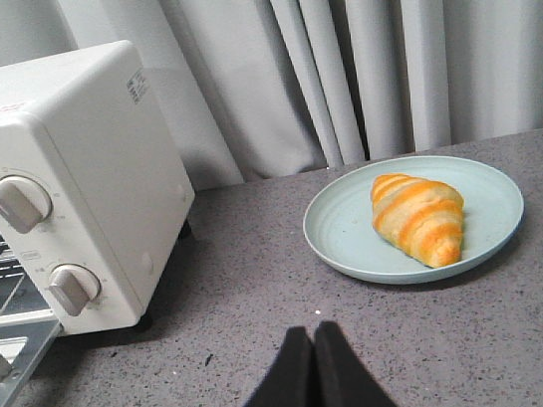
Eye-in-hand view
- With the gripper opened to 3.8cm, will the bread fit between the fingers? Reply YES or NO.
- NO
- Guess how far the bread is from the lens. Answer in centimetres. Tell me briefly.
- Looks like 41.7cm.
